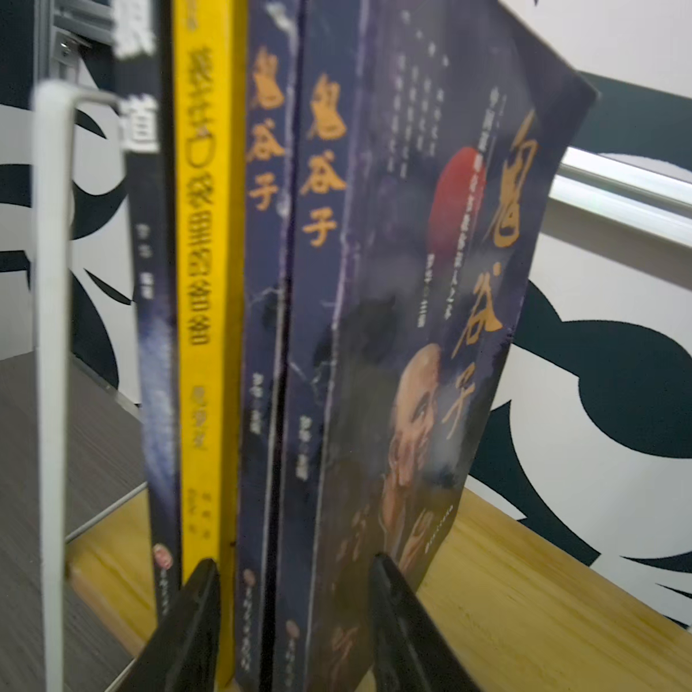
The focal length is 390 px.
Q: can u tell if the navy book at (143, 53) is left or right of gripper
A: left
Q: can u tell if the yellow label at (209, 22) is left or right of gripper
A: left
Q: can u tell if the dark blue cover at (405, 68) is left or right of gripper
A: right
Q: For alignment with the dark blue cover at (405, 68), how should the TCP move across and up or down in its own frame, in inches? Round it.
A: 1 right; 4 up
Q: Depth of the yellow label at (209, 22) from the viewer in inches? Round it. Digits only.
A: 3
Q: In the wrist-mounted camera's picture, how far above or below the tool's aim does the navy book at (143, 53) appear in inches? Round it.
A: 4 up
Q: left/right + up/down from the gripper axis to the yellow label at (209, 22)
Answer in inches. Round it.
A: 1 left; 4 up
